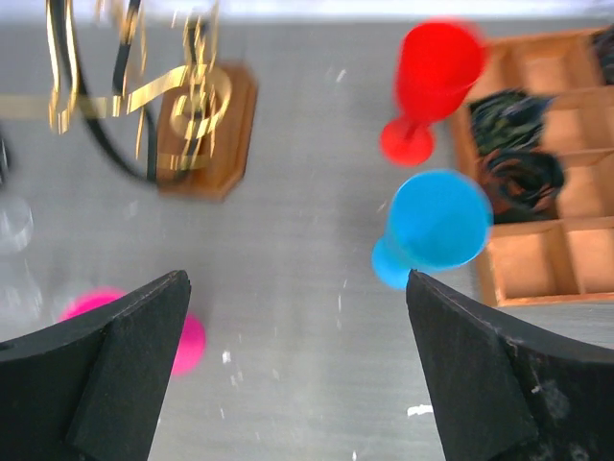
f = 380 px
* **camera-to-pixel x=125, y=202 distance:** 20.6 in
* **camera-to-pixel x=51, y=23 distance:** 10.2 in
* **camera-to-pixel x=561, y=322 distance:** 17.2 in
* **camera-to-pixel x=218, y=279 distance:** 19.0 in
* **camera-to-pixel x=15, y=376 distance:** 2.4 in
* **camera-to-pixel x=177, y=287 distance:** 5.3 in
* **pixel x=166, y=226 observed depth:** 20.0 in
* **3D distance between pixel x=51, y=23 and pixel x=177, y=287:** 9.6 in
